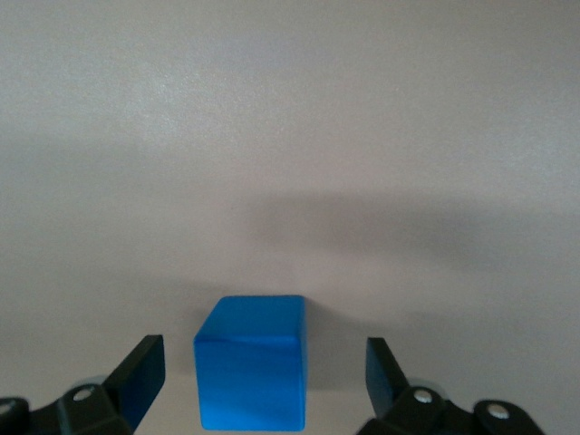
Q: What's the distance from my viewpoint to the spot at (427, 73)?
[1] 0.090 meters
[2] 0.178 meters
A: [2]
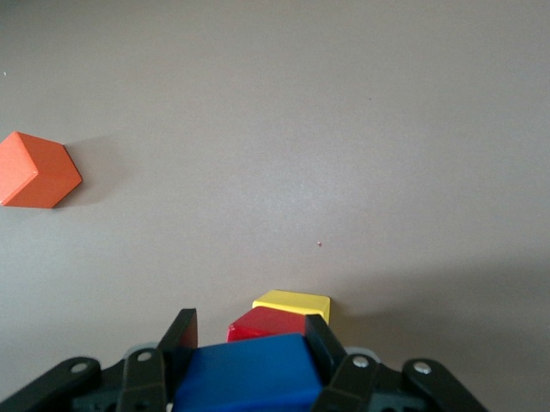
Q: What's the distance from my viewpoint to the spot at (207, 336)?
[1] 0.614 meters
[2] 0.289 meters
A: [2]
